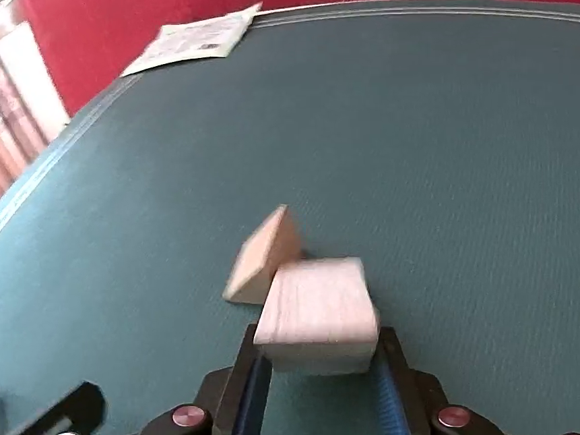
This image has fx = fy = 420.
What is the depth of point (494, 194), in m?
0.167
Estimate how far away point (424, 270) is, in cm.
15.2
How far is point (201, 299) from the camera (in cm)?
17.0
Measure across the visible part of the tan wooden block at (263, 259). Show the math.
Actual size ≈ 4.0 cm
Endpoints: (229, 302), (294, 223)
Size in the image = sqrt((294 - 229)^2 + (302 - 223)^2) = 102 px
